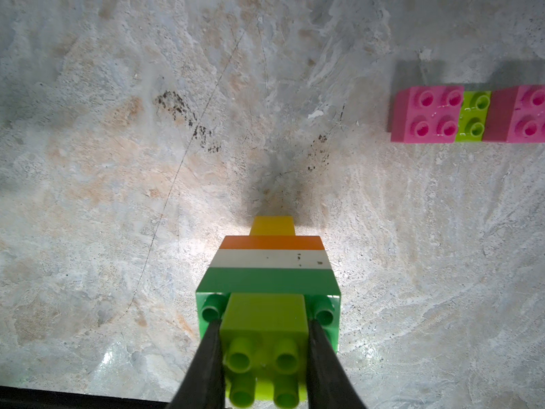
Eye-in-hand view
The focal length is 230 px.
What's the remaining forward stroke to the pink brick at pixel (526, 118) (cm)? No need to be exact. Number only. 9
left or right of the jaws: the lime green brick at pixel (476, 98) right
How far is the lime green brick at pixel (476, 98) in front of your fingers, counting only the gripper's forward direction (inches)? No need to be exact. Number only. 4
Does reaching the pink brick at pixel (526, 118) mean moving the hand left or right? right
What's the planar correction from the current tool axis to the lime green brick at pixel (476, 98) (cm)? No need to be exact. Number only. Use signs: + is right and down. (14, -8)
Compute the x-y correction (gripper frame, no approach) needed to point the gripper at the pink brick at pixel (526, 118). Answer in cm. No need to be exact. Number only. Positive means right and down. (16, -7)
